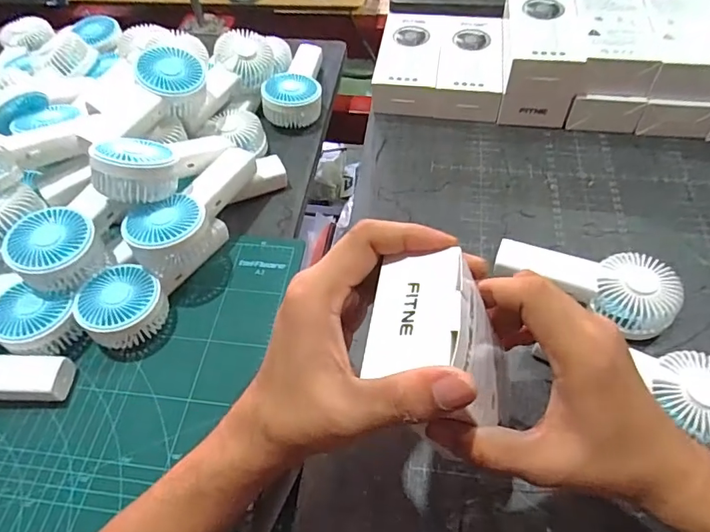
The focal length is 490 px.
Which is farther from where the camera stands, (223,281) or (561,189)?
(561,189)

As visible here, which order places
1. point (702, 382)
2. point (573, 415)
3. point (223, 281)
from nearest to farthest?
1. point (573, 415)
2. point (702, 382)
3. point (223, 281)

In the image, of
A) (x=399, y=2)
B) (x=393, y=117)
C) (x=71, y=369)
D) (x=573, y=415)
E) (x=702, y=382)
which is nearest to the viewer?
(x=573, y=415)

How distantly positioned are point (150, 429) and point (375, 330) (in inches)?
9.02

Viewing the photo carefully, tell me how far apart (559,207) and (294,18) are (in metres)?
0.537

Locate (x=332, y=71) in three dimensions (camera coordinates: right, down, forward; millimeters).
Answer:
(-29, -247, 624)

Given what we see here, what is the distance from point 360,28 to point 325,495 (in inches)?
27.10

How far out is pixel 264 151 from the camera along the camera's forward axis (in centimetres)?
53.0

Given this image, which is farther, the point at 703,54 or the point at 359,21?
the point at 359,21

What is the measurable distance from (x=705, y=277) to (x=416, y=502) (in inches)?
12.19

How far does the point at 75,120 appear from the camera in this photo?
473 millimetres

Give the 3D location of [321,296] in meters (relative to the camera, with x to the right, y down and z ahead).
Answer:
(-0.016, 0.014, 0.234)

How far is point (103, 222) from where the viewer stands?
41.3 centimetres

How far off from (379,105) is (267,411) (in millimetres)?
399

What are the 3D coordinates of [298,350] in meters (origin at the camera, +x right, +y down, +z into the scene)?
(-0.027, 0.040, 0.236)

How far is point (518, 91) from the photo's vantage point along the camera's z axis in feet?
1.642

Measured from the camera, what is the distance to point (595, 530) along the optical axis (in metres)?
0.313

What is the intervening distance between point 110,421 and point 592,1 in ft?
2.021

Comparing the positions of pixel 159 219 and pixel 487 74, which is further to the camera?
pixel 487 74

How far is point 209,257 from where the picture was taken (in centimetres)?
45.6

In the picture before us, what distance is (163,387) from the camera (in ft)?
1.262

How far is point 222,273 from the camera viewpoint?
0.444m

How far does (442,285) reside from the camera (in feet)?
0.746
